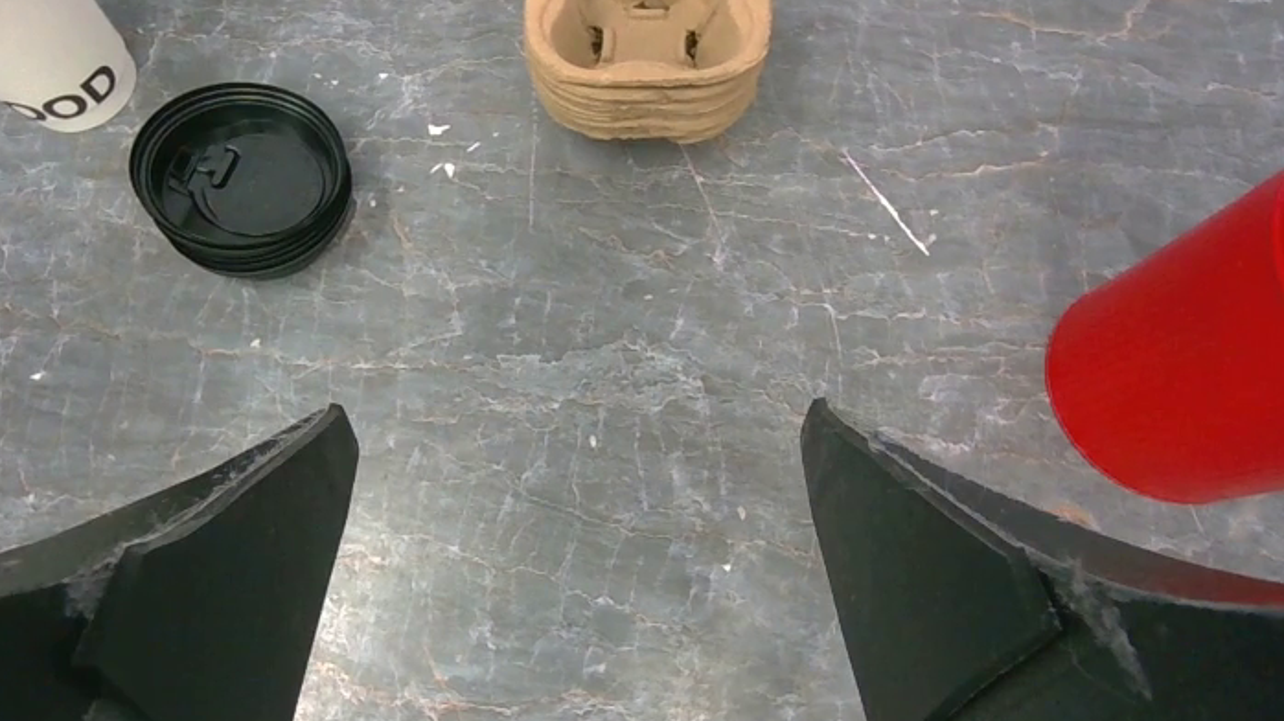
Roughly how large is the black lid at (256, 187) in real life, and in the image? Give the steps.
True size ≈ 10.0 cm
Endpoints: (171, 102), (320, 251)
Size in pixels = √((320 − 171)² + (251 − 102)²) = 211 px
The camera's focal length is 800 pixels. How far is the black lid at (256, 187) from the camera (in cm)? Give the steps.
Distance = focal length × true size / size in pixels = 800 × 10.0 / 211 = 37.9 cm
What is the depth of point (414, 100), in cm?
42.3
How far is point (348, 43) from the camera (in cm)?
43.6
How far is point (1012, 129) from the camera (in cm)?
40.8
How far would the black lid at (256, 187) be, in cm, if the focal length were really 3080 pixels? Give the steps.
Distance = focal length × true size / size in pixels = 3080 × 10.0 / 211 = 146.0 cm
